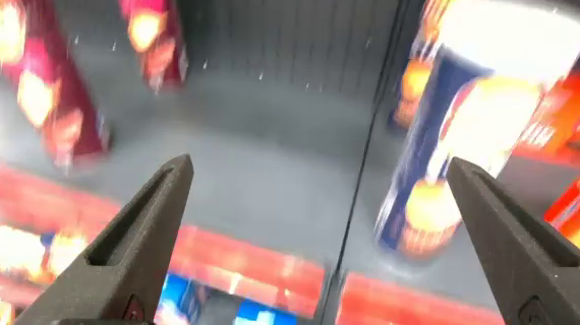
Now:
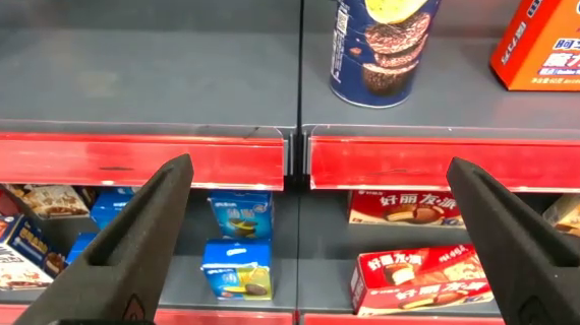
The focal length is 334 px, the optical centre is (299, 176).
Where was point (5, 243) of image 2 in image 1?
hidden
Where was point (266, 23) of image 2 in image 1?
[335, 151]
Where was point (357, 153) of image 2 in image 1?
[381, 301]
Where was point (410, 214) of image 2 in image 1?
hidden
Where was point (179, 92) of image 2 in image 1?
[253, 208]
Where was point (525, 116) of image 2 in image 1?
hidden
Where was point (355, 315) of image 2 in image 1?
out of view
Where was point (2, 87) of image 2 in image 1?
[130, 172]
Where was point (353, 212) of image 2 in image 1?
hidden
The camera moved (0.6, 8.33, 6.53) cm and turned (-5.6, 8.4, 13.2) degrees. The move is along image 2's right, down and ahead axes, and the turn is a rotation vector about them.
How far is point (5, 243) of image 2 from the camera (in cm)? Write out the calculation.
Match in image 1: hidden, so can't triangulate
Depth by eye: about 45.6 cm
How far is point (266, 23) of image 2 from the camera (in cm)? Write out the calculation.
Match in image 1: (335, 151)
Lens distortion: small
Without the rotation = (335, 151) rotated by (5.6, -8.4, -13.2) degrees = (276, 116)
Shift in y = 116 - 23 = 93 px
Pixels from centre = 116 - 176 = -60 px
Depth = (focal length * move down - pixels from centre * move ahead) / shift = (334 * 8.33 - (-60) * 6.53) / 93 = (2782.22 - (-391.8)) / 93 = 3174.02 / 93 = 34.1 cm
